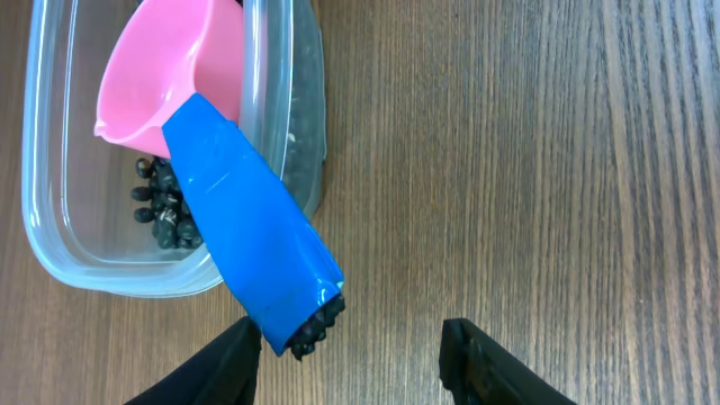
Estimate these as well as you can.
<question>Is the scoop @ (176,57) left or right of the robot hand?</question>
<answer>left</answer>
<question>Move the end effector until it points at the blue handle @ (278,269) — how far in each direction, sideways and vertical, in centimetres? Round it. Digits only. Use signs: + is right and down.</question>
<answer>(-2, -3)</answer>
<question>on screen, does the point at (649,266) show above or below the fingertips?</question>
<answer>above</answer>
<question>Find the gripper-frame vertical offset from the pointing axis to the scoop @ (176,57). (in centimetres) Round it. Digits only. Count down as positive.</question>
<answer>-6</answer>
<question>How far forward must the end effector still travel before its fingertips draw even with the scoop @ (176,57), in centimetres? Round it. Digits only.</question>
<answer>9</answer>
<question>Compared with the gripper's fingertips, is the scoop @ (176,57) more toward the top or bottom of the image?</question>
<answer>top</answer>
